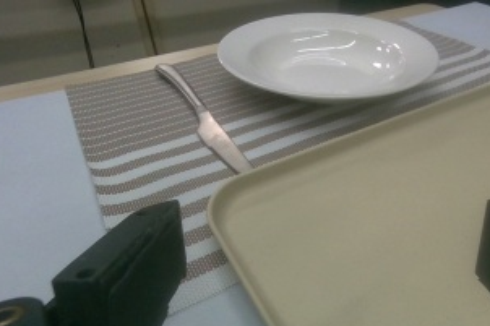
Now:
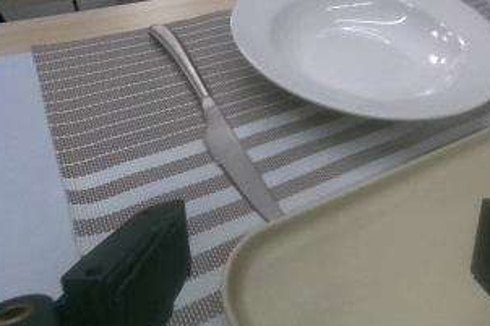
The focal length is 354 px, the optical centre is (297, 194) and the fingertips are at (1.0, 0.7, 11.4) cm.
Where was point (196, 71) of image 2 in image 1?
[192, 91]
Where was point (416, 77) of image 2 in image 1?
[367, 79]
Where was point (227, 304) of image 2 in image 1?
[214, 227]
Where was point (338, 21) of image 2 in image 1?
[302, 51]
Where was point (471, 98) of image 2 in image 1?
[410, 81]
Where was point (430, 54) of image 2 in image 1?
[377, 62]
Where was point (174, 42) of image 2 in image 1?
[175, 74]
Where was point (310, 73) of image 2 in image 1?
[283, 82]
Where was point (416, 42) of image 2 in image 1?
[365, 58]
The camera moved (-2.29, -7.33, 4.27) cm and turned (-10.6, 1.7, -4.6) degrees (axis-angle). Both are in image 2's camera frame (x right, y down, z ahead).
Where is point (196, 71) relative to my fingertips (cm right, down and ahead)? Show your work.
In image 1: (192, 91)
Lens distortion: small
With the camera's turn undone = (192, 91) rotated by (10.6, -1.7, 4.6) degrees = (184, 4)
Parallax in y = 4 - 71 = -67 px
Pixels from centre = 4 - 194 = -190 px
Depth = (focal length * move down - pixels from centre * move ahead) / parallax = (354 * (-7.33) - (-190) * 4.27) / (-67) = (-2594.82 - (-811.3)) / (-67) = -1783.52 / (-67) = 26.6 cm
Right of the camera = (x - centre x) * depth / focal length = (196 - 297) * 26.6 / 354 = -7.6 cm
Down from the camera = (y - centre y) * depth / focal length = (71 - 194) * 26.6 / 354 = -9.2 cm
From the fingertips = (right, down, depth) - fingertips = (-7.6, -9.2, 26.6) - (1.0, 0.7, 11.4) = (-8.6, -9.9, 15.2) cm
Would closing now pinch that exact spot? no
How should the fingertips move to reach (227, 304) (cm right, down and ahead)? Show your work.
In image 1: (214, 227)
Lens distortion: small
With the camera's turn undone = (214, 227) rotated by (10.6, -1.7, 4.6) degrees = (203, 154)
Parallax in y = 154 - 304 = -150 px
Pixels from centre = 154 - 194 = -40 px
Depth = (focal length * move down - pixels from centre * move ahead) / parallax = (354 * (-7.33) - (-40) * 4.27) / (-150) = (-2594.82 - (-170.8)) / (-150) = -2424.02 / (-150) = 16.2 cm
Right of the camera = (x - centre x) * depth / focal length = (227 - 297) * 16.2 / 354 = -3.2 cm
Down from the camera = (y - centre y) * depth / focal length = (304 - 194) * 16.2 / 354 = 5.0 cm
From the fingertips = (right, down, depth) - fingertips = (-3.2, 5.0, 16.2) - (1.0, 0.7, 11.4) = (-4.2, 4.3, 4.8) cm
Would closing now pinch that exact spot? no
